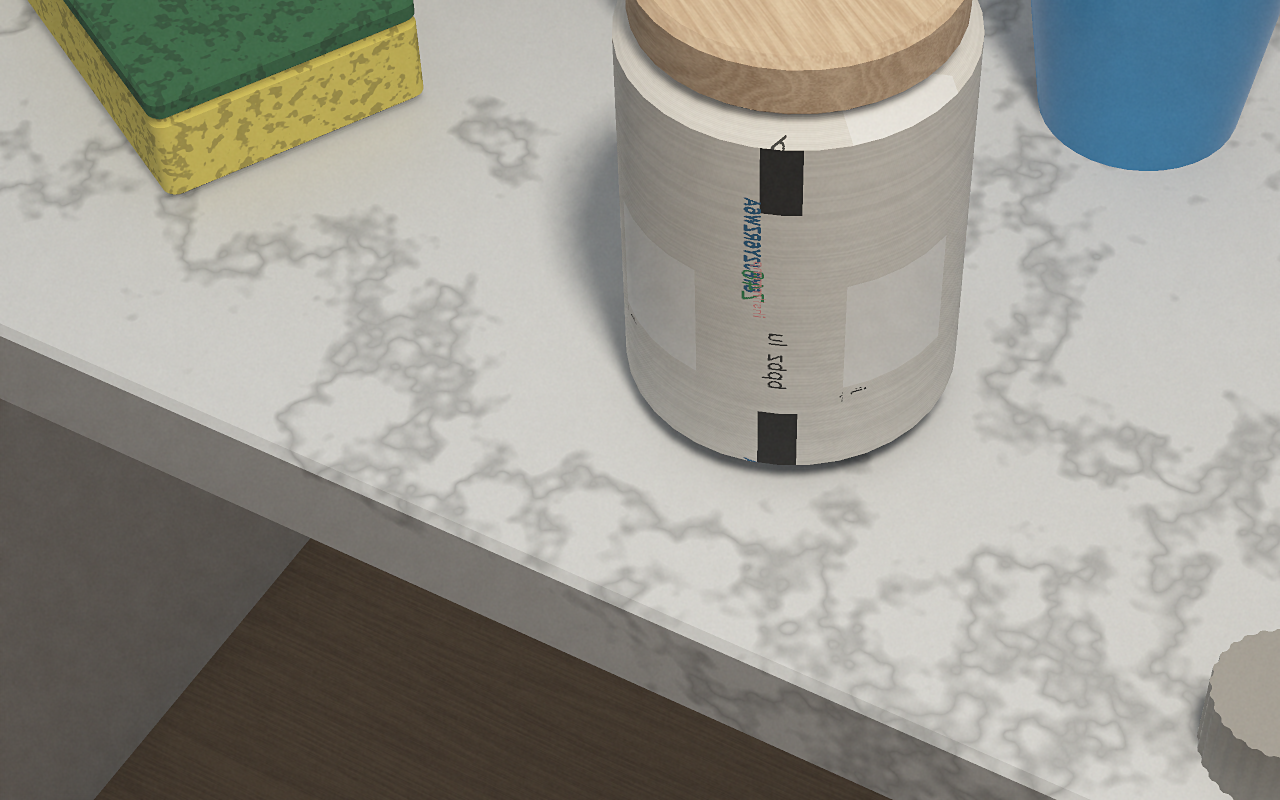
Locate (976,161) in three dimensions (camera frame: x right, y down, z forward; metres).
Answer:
(0.084, -0.060, 0.656)

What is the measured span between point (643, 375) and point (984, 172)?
4.60 inches

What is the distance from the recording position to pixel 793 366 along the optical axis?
559mm

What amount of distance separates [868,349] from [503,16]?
7.39 inches

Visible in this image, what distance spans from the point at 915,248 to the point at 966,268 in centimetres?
8.9

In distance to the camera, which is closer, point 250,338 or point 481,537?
point 481,537

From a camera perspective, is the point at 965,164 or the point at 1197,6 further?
the point at 1197,6

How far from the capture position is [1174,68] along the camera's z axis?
24.43 inches

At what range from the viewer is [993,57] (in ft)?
2.239

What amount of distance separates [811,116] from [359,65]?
0.594ft

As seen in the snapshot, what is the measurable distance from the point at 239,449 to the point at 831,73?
0.181 metres

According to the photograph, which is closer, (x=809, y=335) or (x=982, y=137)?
(x=809, y=335)

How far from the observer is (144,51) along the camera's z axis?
2.113 feet

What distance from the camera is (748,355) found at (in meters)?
0.559

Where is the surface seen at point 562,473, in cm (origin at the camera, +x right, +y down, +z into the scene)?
(-1.8, 1.7, 59.1)

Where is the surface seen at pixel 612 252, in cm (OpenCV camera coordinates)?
(-0.7, -3.6, 63.8)

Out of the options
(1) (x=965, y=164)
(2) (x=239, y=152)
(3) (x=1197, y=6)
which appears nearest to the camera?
(1) (x=965, y=164)

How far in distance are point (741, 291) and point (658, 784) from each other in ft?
2.626

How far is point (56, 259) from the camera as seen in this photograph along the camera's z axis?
0.642 m

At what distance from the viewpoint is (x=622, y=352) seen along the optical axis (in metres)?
0.616

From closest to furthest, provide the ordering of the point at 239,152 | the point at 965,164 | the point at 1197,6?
the point at 965,164, the point at 1197,6, the point at 239,152

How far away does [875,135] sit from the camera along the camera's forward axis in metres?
0.514

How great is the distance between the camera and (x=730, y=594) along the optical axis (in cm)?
56.7
